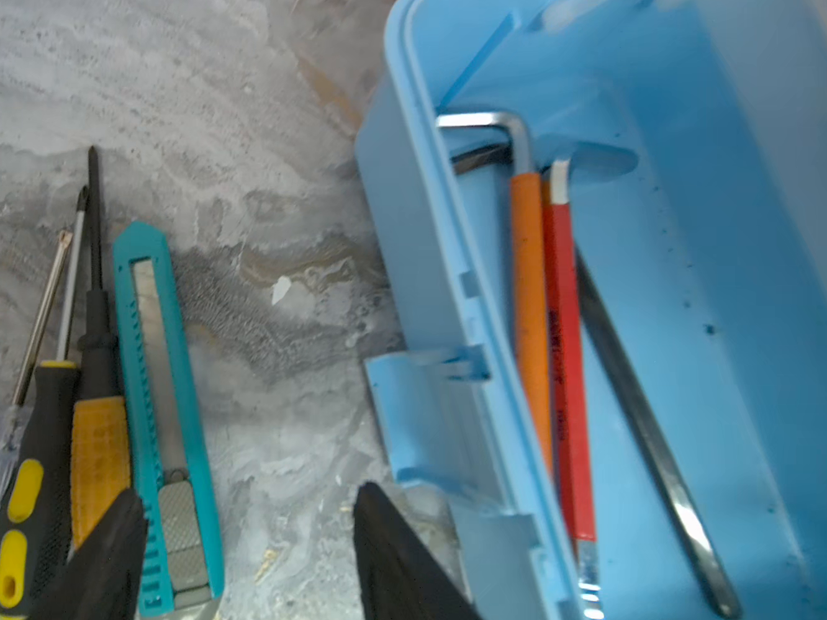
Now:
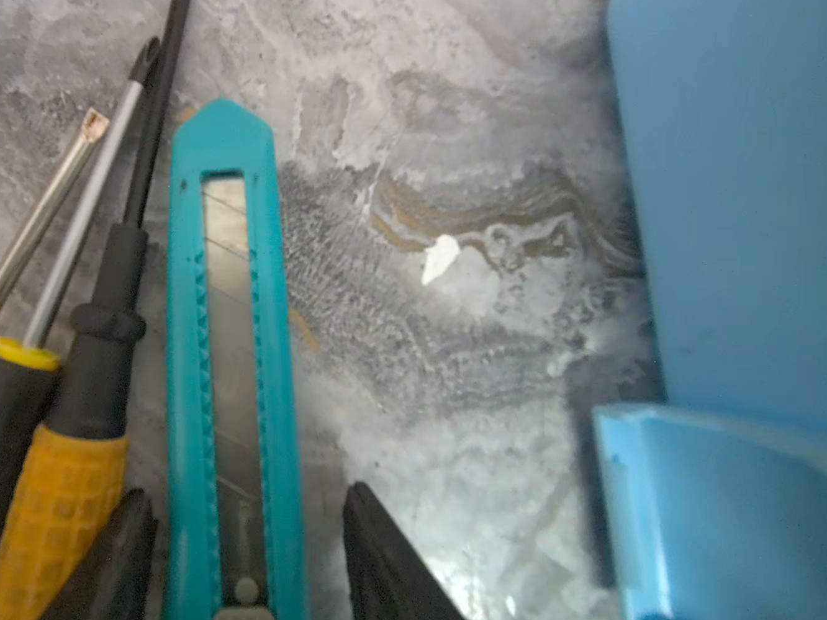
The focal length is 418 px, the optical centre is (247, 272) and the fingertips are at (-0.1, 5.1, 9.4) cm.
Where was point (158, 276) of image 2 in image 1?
[114, 314]
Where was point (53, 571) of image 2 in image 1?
[101, 463]
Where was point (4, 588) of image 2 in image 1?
[78, 476]
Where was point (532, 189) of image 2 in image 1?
[328, 246]
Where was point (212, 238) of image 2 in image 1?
[140, 293]
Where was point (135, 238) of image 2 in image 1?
[101, 295]
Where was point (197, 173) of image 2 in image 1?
[127, 260]
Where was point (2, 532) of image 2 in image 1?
[70, 450]
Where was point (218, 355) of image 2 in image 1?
[148, 354]
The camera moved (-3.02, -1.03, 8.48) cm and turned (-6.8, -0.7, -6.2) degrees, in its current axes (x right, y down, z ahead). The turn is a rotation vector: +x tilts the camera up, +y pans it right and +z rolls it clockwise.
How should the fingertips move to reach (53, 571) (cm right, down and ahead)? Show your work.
In image 1: (101, 463)
Lens distortion: small
With the camera's turn undone = (101, 463) rotated by (6.8, 0.7, 6.2) degrees = (97, 390)
Parallax in y = 390 - 571 = -181 px
Pixels from centre = 390 - 272 = 118 px
Depth = (focal length * move down - pixels from centre * move ahead) / parallax = (418 * (-1.03) - 118 * 8.48) / (-181) = (-430.54 - 1000.64) / (-181) = -1431.18 / (-181) = 7.9 cm
Right of the camera: about -3.7 cm
Down from the camera: about 5.3 cm
From the fingertips = (right, down, depth) - fingertips = (-3.7, 5.3, 7.9) - (-0.1, 5.1, 9.4) = (-3.6, 0.2, -1.5) cm
Between the fingers? maybe
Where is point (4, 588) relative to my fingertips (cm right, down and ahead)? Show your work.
In image 1: (78, 476)
Lens distortion: small
With the camera's turn undone = (78, 476) rotated by (6.8, 0.7, 6.2) degrees = (74, 399)
Parallax in y = 399 - 588 = -189 px
Pixels from centre = 399 - 272 = 127 px
Depth = (focal length * move down - pixels from centre * move ahead) / parallax = (418 * (-1.03) - 127 * 8.48) / (-189) = (-430.54 - 1076.96) / (-189) = -1507.5 / (-189) = 8.0 cm
Right of the camera: about -4.7 cm
Down from the camera: about 5.7 cm
From the fingertips = (right, down, depth) - fingertips = (-4.7, 5.7, 8.0) - (-0.1, 5.1, 9.4) = (-4.6, 0.6, -1.4) cm
Between the fingers? maybe
